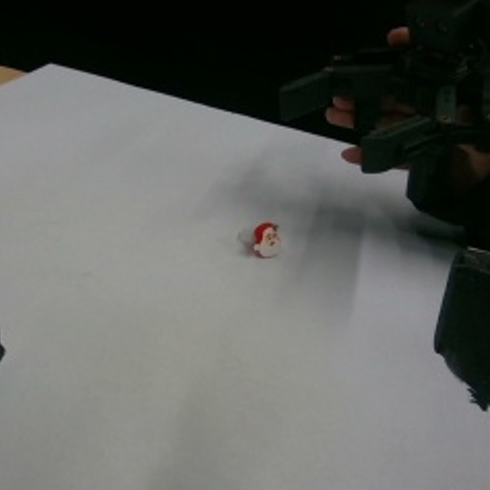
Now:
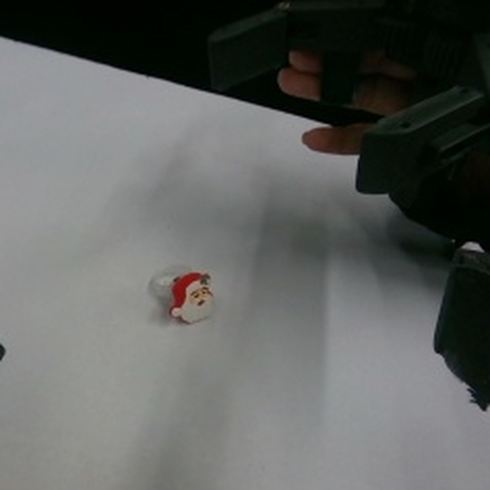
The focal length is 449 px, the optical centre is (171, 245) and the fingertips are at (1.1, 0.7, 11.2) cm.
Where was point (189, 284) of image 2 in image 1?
[265, 229]
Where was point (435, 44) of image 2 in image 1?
[422, 92]
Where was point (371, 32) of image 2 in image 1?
[385, 85]
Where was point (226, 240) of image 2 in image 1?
[288, 221]
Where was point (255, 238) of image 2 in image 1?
[309, 223]
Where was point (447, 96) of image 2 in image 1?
[412, 119]
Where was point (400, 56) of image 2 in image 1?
[404, 100]
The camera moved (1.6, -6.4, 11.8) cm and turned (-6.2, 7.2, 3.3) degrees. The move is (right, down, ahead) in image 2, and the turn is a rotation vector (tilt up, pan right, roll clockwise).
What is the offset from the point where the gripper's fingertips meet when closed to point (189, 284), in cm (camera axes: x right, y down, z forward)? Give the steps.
Match in image 1: (265, 229)
Lens distortion: small
Corrected for the turn = (265, 229) rotated by (6.2, -7.2, -3.3) degrees = (205, 177)
Shift in y = 177 - 284 = -107 px
Pixels from centre = 177 - 245 = -68 px
Depth = (focal length * move down - pixels from centre * move ahead) / shift = (449 * (-6.4) - (-68) * 11.8) / (-107) = (-2873.6 - (-802.4)) / (-107) = -2071.2 / (-107) = 19.4 cm
Right of the camera = (x - centre x) * depth / focal length = (189 - 171) * 19.4 / 449 = 0.8 cm
Down from the camera = (y - centre y) * depth / focal length = (284 - 245) * 19.4 / 449 = 1.7 cm
From the fingertips = (right, down, depth) - fingertips = (0.8, 1.7, 19.4) - (1.1, 0.7, 11.2) = (-0.3, 1.0, 8.2) cm
Is that point where the fingertips would close? no
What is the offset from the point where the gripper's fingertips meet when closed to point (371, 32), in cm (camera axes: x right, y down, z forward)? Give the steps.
Match in image 1: (385, 85)
Lens distortion: small
Corrected for the turn = (385, 85) rotated by (6.2, -7.2, -3.3) degrees = (317, 27)
Shift in x = 317 - 371 = -54 px
Pixels from centre = 317 - 171 = 146 px
Depth = (focal length * move right - pixels from centre * move ahead) / shift = (449 * 1.6 - 146 * 11.8) / (-54) = (718.4 - 1722.8) / (-54) = -1004.4 / (-54) = 18.6 cm
Right of the camera = (x - centre x) * depth / focal length = (371 - 171) * 18.6 / 449 = 8.3 cm
Down from the camera = (y - centre y) * depth / focal length = (32 - 245) * 18.6 / 449 = -8.8 cm
From the fingertips = (right, down, depth) - fingertips = (8.3, -8.8, 18.6) - (1.1, 0.7, 11.2) = (7.2, -9.5, 7.4) cm
Is that point where the fingertips would close? no
